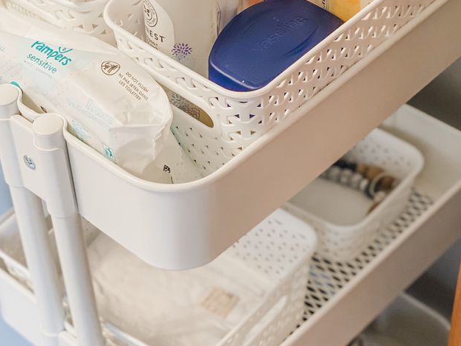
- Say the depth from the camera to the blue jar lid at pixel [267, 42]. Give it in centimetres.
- 113 cm.
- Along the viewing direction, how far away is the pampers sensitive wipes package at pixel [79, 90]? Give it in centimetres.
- 112 cm.
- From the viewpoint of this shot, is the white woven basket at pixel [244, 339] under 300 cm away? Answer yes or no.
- Yes.
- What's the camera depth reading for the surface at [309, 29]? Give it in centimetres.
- 114 cm.
